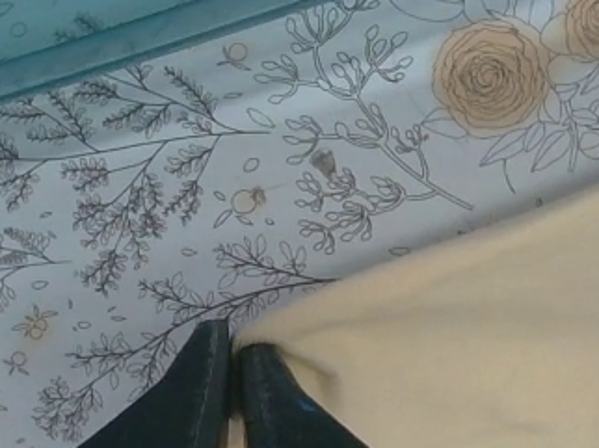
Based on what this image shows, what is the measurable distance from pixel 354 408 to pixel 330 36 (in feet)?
0.431

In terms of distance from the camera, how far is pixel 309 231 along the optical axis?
0.870 ft

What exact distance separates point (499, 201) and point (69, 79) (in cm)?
14.9

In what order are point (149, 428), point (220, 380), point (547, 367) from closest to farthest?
1. point (149, 428)
2. point (220, 380)
3. point (547, 367)

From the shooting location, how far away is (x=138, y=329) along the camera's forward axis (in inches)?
10.67

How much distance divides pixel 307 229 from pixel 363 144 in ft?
0.119

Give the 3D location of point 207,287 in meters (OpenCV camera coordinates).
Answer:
(-0.034, 0.024, 0.269)

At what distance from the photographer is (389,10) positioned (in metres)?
0.263

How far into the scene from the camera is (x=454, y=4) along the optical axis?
0.261 m

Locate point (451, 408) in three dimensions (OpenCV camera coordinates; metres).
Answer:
(0.052, 0.064, 0.253)

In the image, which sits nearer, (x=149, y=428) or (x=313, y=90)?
(x=149, y=428)

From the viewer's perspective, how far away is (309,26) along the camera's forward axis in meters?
0.266

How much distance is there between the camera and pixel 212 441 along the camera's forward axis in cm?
8.8

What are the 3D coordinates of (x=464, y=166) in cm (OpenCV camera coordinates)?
(5.7, -2.0, 26.0)

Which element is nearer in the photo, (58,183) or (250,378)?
(250,378)

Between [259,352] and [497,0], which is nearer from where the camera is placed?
[259,352]

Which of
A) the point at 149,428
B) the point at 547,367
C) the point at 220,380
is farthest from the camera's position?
the point at 547,367

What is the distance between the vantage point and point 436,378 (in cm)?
25.2

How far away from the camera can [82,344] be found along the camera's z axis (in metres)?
0.273

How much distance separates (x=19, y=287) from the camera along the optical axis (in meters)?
0.276

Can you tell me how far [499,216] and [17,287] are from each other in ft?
0.595

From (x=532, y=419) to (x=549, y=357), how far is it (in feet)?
0.073

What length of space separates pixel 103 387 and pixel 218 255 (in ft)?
0.223
